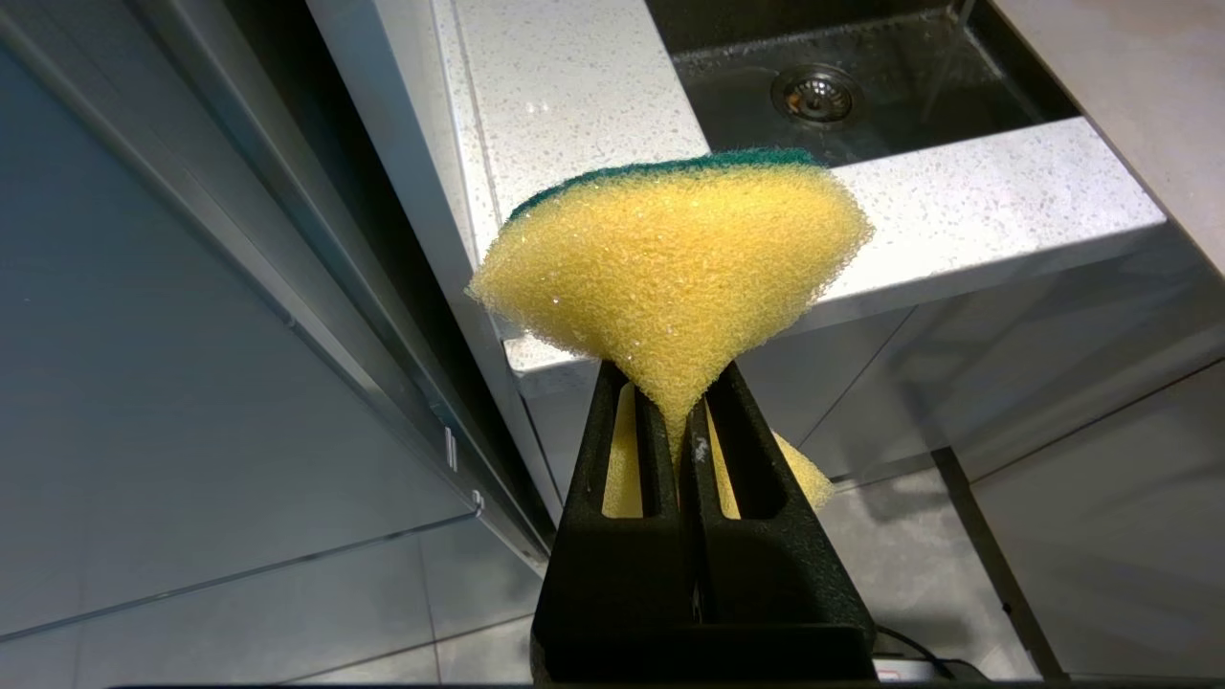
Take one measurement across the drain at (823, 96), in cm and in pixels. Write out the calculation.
Actual span ≈ 10.8 cm
Endpoints: (774, 82), (862, 107)
Span in the image = sqrt((862 - 774)^2 + (107 - 82)^2) = 91 px
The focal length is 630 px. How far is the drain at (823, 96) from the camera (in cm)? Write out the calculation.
Distance from the camera = focal length * actual span / span in the image = 630 * 10.8 / 91 = 74.8 cm
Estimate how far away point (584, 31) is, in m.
0.476
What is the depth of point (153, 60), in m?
0.143
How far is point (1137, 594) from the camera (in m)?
0.770
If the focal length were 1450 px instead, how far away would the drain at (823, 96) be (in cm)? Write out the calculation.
Distance from the camera = focal length * actual span / span in the image = 1450 * 10.8 / 91 = 172.1 cm
